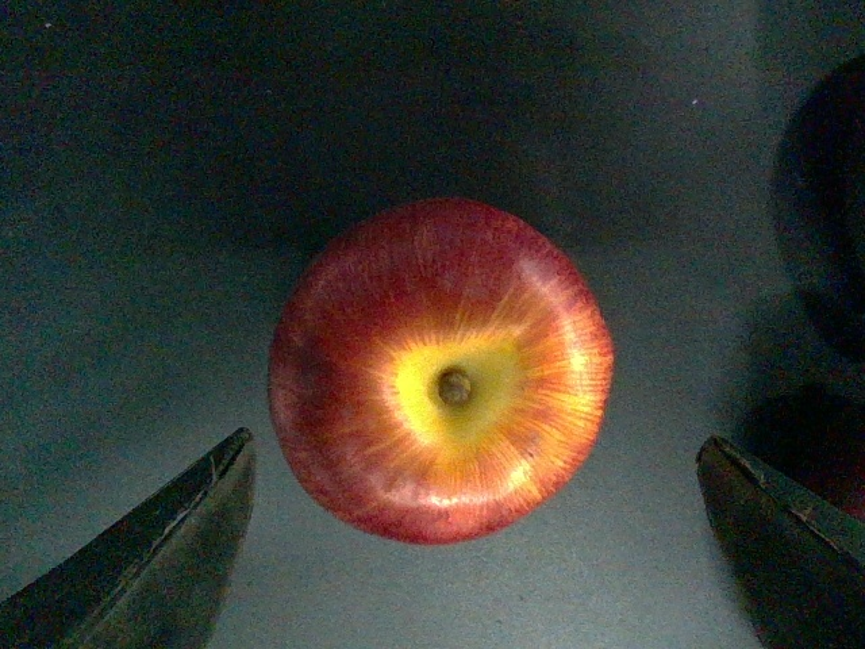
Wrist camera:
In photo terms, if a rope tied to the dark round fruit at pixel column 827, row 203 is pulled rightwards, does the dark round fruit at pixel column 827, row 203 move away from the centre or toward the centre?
Away from the centre.
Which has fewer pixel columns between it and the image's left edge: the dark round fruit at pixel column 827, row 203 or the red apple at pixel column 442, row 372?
The red apple.
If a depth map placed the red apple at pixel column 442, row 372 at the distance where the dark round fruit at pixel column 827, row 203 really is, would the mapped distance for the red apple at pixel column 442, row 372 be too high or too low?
Too high.
